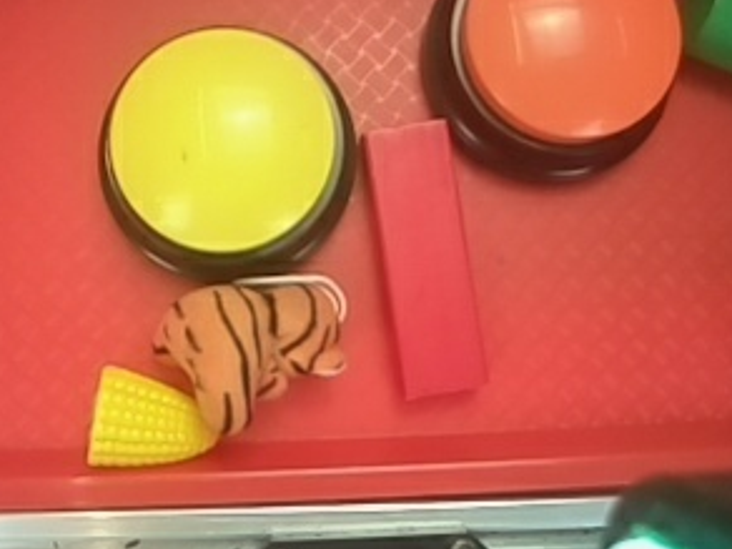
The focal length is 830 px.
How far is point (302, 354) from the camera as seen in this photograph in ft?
0.85

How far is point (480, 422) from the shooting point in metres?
0.29

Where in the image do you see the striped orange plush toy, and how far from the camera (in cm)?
(249, 342), 25.3 cm

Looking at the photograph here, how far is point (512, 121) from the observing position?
273 mm

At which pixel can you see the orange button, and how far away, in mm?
(570, 36), 270 mm

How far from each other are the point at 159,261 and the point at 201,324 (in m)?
0.04

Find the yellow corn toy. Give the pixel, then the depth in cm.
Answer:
[141,419], 26.0 cm

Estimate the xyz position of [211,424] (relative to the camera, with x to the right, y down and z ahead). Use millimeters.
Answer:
(-47, 46, 248)

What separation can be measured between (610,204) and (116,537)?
21.0 cm

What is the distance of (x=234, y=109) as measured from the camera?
258 mm

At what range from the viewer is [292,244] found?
0.881ft

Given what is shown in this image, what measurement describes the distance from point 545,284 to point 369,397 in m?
0.07

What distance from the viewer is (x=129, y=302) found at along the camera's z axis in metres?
0.28

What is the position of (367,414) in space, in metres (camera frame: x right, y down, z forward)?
(0.001, 0.049, 0.291)

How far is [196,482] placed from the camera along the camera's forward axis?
26.9cm

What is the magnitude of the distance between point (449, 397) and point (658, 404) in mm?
76

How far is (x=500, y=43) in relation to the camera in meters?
0.27

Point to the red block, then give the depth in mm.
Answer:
(424, 259), 283 mm

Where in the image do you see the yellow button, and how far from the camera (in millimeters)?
(224, 146), 256 millimeters
